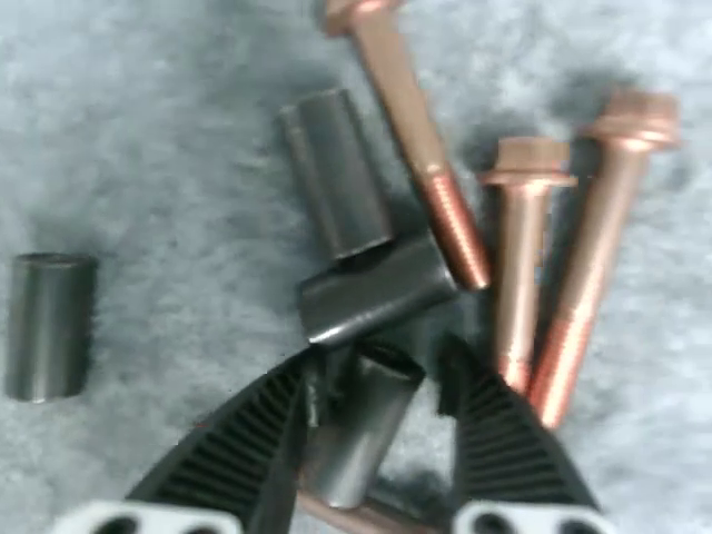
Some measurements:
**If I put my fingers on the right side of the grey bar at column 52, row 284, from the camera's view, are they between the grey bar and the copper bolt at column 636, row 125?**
Yes.

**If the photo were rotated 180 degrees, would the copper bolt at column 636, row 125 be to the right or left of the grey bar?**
Left.

